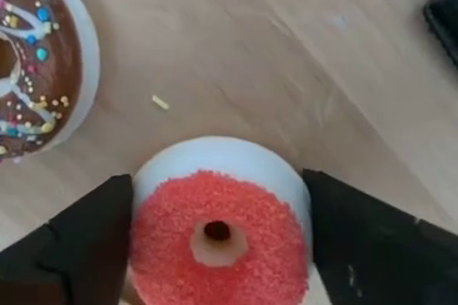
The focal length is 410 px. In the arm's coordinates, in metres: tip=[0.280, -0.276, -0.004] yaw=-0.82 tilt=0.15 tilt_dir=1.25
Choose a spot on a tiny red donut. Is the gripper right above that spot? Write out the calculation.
Tiny red donut: pixel (213, 243)
Spot straight below the gripper: (213, 182)
Offset right in the picture ~ 0.000 m
Offset up in the picture ~ -0.010 m
Picture right, in the arm's axes = (cos(yaw), sin(yaw)) = (cos(-0.82), sin(-0.82)) = (0.682, -0.731)
Picture up, in the arm's axes = (-sin(yaw), cos(yaw)) = (0.731, 0.682)
Move = offset right * picture right + offset up * picture up = 0.000 * (0.682, -0.731) + (-0.010) * (0.731, 0.682) = (-0.007, -0.007) m
New position = tip + move = (0.280, -0.276) + (-0.007, -0.007) = (0.273, -0.283) m
Distance to move = sqrt((-0.007)**2 + (-0.007)**2) = 0.010 m
Lined up (within 0.02 m)? 0.010 < 0.02, so yes
